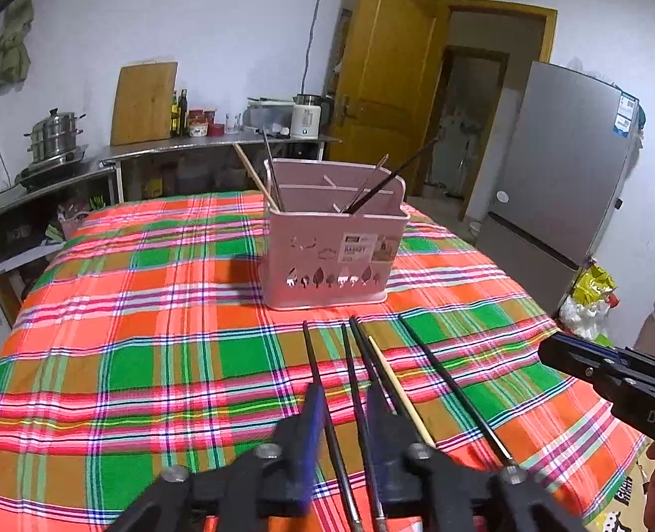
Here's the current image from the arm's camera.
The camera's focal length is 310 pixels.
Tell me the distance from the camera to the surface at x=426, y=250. Maybe 0.497 m.
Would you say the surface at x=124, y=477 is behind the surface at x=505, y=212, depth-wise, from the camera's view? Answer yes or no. No.
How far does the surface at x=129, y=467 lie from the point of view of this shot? Estimated at 0.147 m.
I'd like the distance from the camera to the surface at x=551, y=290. 1.018 m or so.
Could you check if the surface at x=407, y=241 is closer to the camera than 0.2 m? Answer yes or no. No.
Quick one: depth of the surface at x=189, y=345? It's 0.258 m away.
